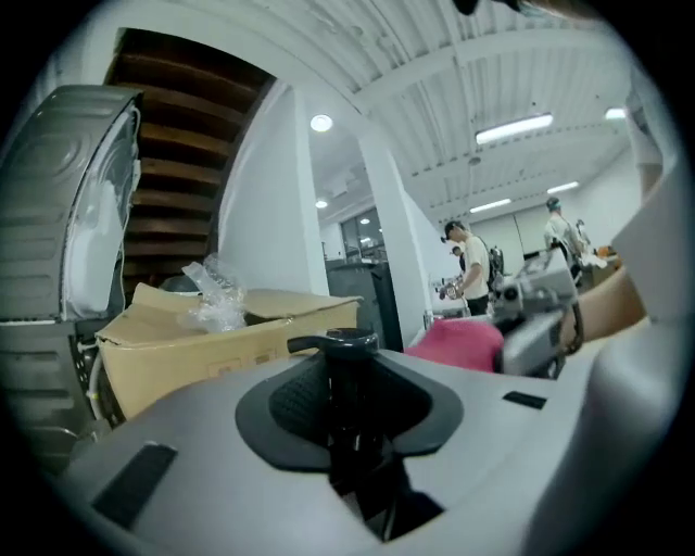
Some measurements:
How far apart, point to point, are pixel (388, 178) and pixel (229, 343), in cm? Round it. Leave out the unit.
154
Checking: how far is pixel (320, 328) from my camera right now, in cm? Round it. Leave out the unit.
33
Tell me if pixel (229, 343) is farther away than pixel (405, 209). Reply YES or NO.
NO
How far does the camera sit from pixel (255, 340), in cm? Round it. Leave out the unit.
23
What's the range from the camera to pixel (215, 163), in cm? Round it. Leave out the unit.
105
